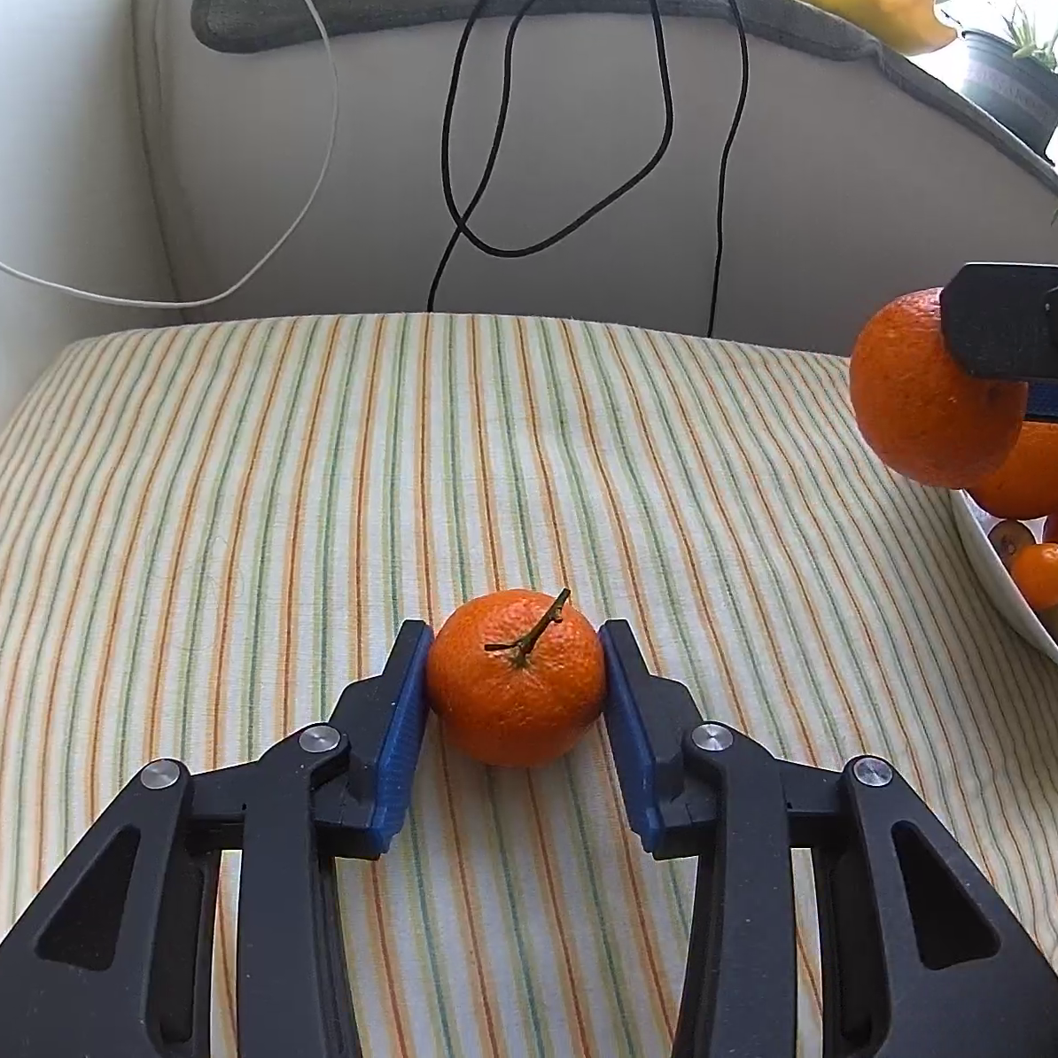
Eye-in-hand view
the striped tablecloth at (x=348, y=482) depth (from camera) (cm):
15.6
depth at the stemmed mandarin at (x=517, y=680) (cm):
9.4
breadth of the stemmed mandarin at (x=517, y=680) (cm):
3.5
